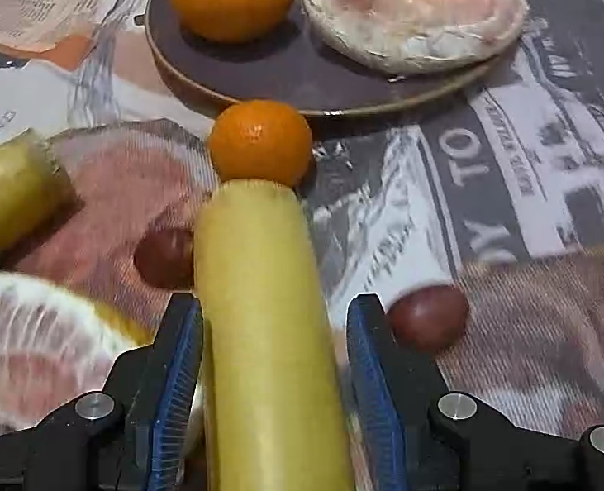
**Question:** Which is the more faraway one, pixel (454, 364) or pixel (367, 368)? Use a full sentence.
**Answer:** Comparing how far pixel (454, 364) and pixel (367, 368) are from the camera, the farther is pixel (454, 364).

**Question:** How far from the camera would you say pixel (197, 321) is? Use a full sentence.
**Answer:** The range from the camera to pixel (197, 321) is 0.11 m.

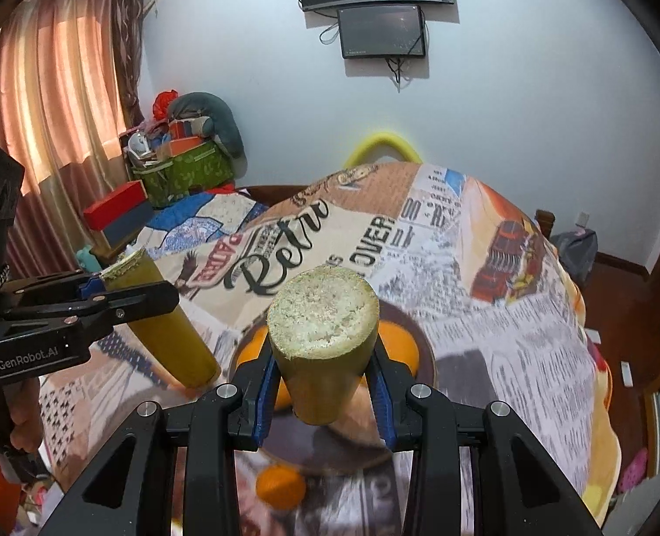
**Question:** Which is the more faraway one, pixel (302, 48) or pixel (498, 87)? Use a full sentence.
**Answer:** Comparing how far pixel (302, 48) and pixel (498, 87) are from the camera, the farther is pixel (302, 48).

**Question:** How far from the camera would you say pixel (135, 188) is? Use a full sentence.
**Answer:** The range from the camera to pixel (135, 188) is 0.87 m.

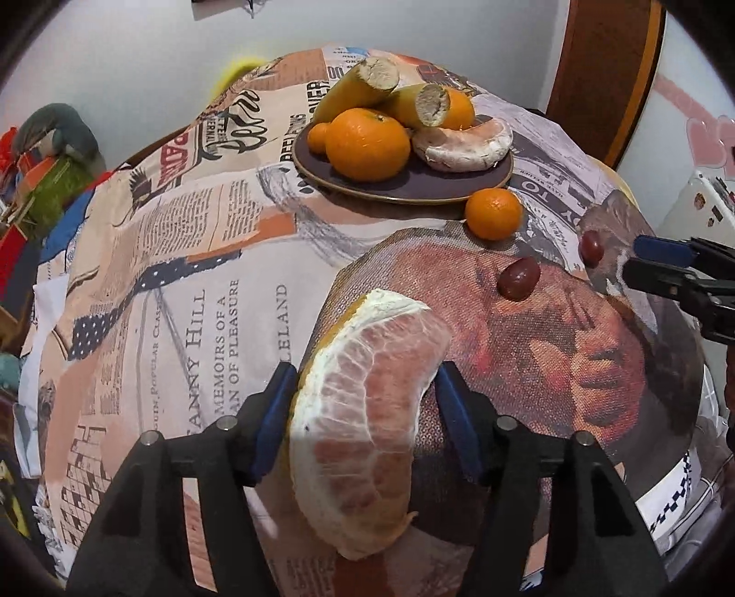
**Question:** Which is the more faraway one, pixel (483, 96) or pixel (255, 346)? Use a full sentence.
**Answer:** Comparing how far pixel (483, 96) and pixel (255, 346) are from the camera, the farther is pixel (483, 96).

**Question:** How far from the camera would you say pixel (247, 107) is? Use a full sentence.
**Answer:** The range from the camera to pixel (247, 107) is 0.35 m.

